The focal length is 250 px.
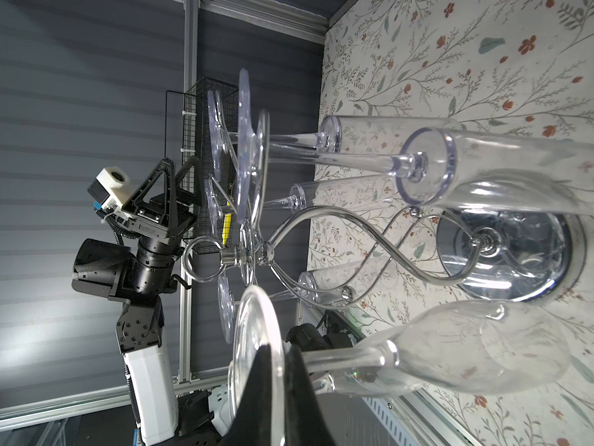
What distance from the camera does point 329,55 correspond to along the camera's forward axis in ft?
2.30

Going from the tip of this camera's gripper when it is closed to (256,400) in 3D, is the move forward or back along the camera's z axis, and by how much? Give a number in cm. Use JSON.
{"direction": "back", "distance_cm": 3.0}

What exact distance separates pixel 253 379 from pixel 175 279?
1.317 feet

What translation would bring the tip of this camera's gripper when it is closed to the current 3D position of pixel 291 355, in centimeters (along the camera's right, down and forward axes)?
(0.6, -0.6, -0.8)

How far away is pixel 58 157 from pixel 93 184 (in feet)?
1.20

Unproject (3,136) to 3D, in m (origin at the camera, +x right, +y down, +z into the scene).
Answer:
(-0.658, -0.182, 0.507)

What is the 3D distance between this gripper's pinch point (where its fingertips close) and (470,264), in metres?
0.30

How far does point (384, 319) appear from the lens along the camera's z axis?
51.3 centimetres

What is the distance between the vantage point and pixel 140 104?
604mm

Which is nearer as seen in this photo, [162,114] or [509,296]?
[509,296]

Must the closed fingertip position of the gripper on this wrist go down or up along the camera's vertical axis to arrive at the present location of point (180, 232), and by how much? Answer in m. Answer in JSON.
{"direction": "up", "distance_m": 0.036}

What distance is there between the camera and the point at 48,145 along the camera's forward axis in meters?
0.54

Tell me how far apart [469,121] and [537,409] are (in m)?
0.33

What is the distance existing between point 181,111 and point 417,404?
78.9 cm

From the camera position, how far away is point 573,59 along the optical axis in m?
0.27

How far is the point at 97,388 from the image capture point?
0.67 metres

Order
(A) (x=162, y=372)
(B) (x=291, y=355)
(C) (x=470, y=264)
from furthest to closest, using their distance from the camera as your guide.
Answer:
1. (A) (x=162, y=372)
2. (C) (x=470, y=264)
3. (B) (x=291, y=355)

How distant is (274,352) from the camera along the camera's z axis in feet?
0.28

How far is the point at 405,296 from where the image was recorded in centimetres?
46.6

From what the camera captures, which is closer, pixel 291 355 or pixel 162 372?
pixel 291 355

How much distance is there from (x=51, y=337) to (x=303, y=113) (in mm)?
906

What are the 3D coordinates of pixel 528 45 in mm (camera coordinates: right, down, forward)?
(267, -193, 306)

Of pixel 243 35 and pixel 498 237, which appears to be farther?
pixel 243 35

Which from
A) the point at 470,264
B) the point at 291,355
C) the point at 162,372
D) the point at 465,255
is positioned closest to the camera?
the point at 291,355

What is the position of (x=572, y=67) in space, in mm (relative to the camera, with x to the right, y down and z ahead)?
(281, -149, 274)

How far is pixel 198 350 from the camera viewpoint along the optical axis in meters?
0.77

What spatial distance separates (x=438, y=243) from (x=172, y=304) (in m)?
0.69
